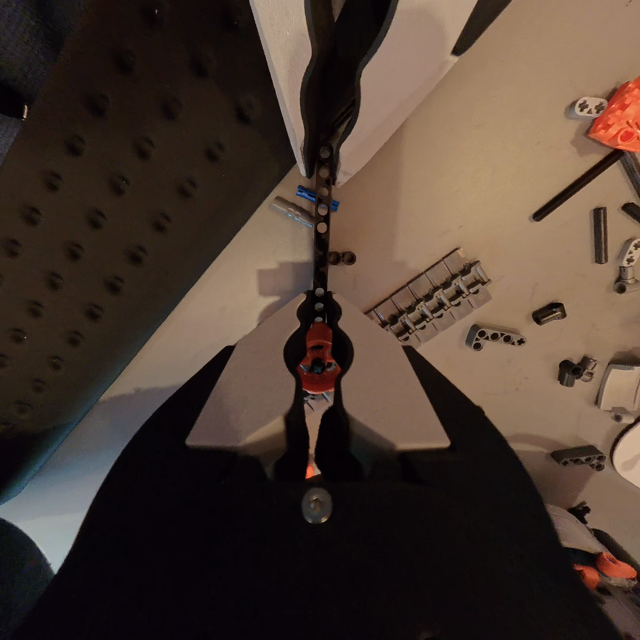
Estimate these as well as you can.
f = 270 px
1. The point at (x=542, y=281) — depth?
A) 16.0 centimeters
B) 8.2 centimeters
A) 16.0 centimeters
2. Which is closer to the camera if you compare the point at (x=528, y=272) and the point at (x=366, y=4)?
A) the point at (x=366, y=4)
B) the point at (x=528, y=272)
A) the point at (x=366, y=4)
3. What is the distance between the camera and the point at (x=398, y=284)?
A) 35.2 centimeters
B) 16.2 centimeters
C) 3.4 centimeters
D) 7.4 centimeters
B) 16.2 centimeters
